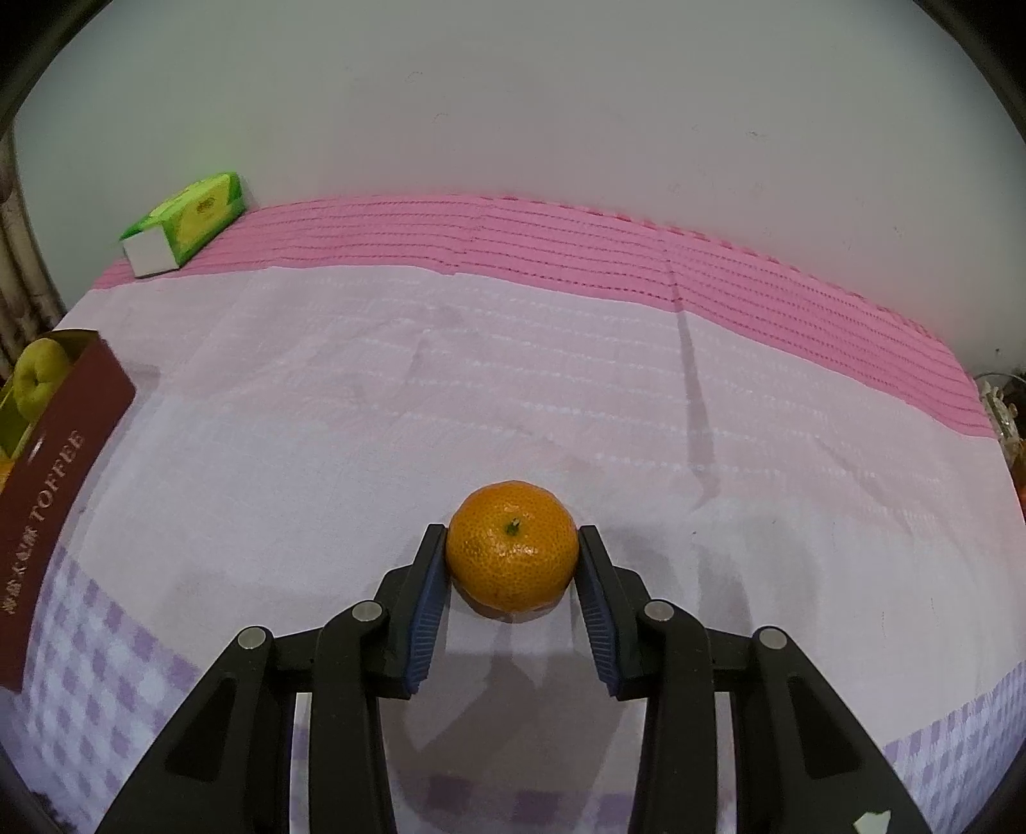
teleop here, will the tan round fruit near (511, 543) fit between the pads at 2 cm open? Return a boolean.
False
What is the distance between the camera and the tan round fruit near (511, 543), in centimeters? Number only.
9.9
